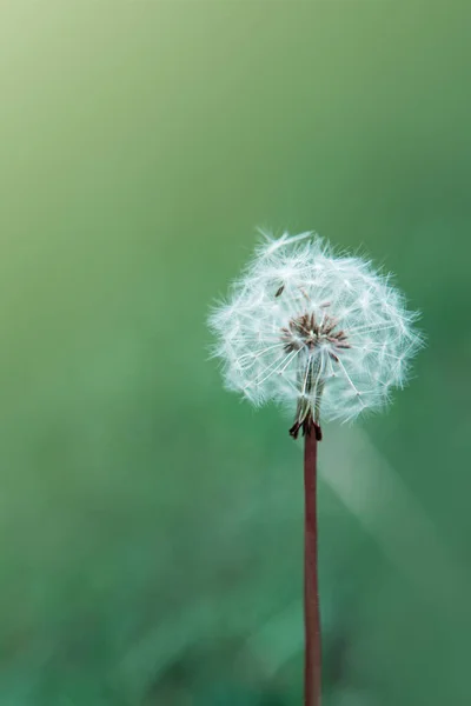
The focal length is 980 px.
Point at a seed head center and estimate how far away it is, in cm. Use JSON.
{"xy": [313, 334], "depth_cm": 20.6}
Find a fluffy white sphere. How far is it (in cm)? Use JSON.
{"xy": [313, 330], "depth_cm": 20.6}
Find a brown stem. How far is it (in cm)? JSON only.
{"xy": [311, 568], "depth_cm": 20.2}
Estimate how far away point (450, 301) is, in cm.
25.3
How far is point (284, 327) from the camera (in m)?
0.210
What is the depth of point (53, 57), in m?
0.274
